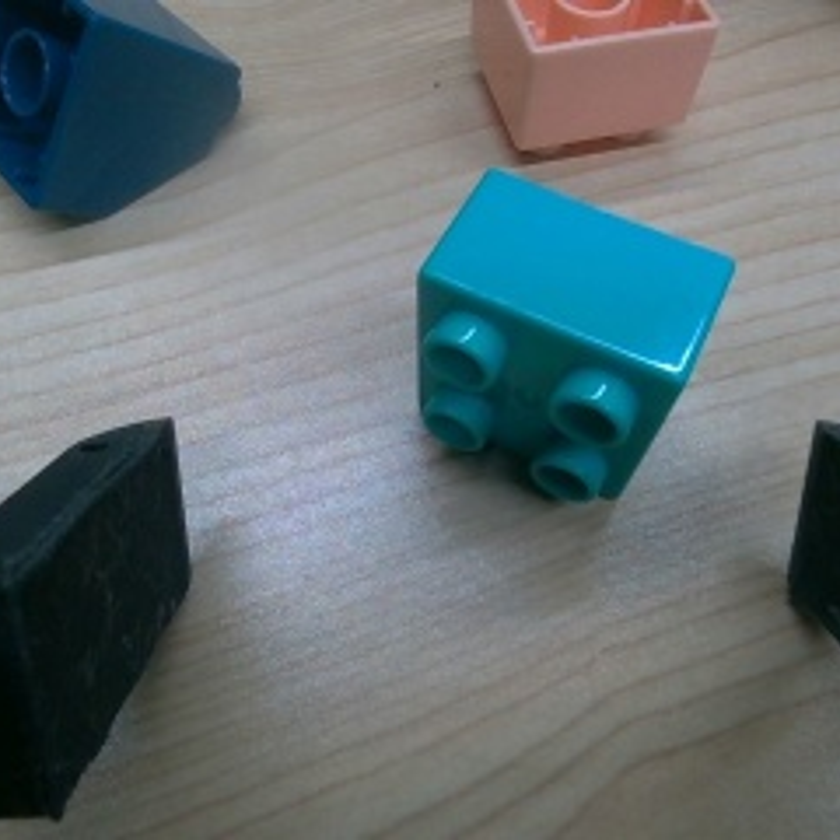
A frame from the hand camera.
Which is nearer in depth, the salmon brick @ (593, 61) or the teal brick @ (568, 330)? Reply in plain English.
Looking at the salmon brick @ (593, 61) and the teal brick @ (568, 330), the camera sits closer to the teal brick.

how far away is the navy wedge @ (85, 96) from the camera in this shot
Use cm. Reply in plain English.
The estimated depth of the navy wedge @ (85, 96) from the camera is 11.4 centimeters.

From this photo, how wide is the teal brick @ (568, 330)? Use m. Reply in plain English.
The real width of the teal brick @ (568, 330) is roughly 0.031 meters.

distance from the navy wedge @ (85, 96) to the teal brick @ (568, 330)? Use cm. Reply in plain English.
The actual distance between the navy wedge @ (85, 96) and the teal brick @ (568, 330) is close to 8.4 centimeters.

